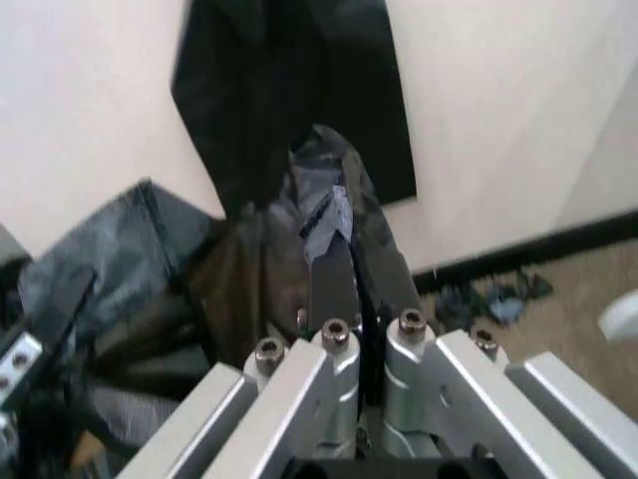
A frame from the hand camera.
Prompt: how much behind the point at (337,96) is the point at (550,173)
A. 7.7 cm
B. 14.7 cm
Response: A

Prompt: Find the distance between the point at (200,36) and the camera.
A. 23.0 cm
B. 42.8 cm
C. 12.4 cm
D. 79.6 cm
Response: B

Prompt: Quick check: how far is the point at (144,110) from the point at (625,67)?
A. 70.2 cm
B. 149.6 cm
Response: A

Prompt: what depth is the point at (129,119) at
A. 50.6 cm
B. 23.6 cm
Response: A

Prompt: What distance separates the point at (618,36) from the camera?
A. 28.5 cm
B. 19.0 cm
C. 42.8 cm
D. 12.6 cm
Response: C

